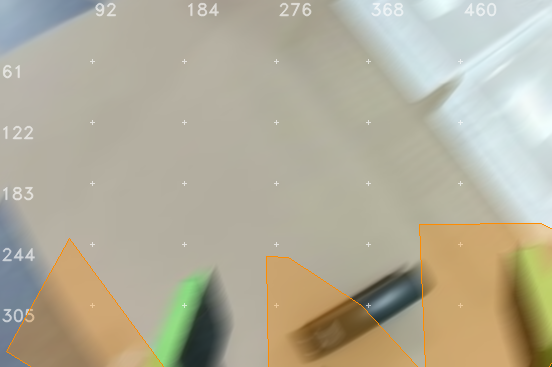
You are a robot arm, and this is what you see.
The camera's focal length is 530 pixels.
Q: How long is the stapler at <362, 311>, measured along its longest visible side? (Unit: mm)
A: Roughly 121 mm.
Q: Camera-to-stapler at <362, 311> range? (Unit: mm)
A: The camera is 436 mm from the stapler at <362, 311>.
